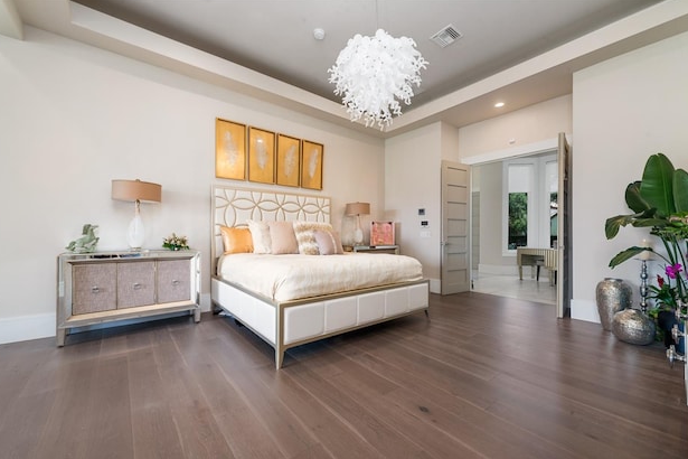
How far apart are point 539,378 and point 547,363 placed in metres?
0.35

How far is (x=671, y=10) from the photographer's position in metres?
2.70

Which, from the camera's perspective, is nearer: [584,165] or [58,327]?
[58,327]

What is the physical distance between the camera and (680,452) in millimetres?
1348

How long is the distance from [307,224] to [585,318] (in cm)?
380

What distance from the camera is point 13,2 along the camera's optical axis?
2445mm

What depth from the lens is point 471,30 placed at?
10.9 feet

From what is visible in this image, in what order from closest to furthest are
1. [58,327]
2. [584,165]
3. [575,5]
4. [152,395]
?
[152,395] < [58,327] < [575,5] < [584,165]

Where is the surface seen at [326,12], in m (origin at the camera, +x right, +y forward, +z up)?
(-0.20, 3.01, 2.34)

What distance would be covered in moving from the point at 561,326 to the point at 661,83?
286 centimetres

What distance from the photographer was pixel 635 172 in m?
3.16

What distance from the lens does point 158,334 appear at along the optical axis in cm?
290

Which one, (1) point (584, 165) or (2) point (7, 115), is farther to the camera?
(1) point (584, 165)

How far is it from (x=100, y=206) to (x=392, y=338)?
3.55 m

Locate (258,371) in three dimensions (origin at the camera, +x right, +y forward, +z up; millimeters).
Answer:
(-671, 2142, -1117)

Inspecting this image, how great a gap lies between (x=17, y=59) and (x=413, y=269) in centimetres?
468

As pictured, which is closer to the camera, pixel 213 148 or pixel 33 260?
pixel 33 260

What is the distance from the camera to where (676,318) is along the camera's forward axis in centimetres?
251

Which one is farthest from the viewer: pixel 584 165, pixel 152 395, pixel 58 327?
pixel 584 165

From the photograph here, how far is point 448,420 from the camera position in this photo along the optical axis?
5.20 ft

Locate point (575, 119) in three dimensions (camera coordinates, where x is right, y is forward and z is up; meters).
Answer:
(2.98, 3.59, 1.41)

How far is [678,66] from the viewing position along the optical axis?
2.93 metres

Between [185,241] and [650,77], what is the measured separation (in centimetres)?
565
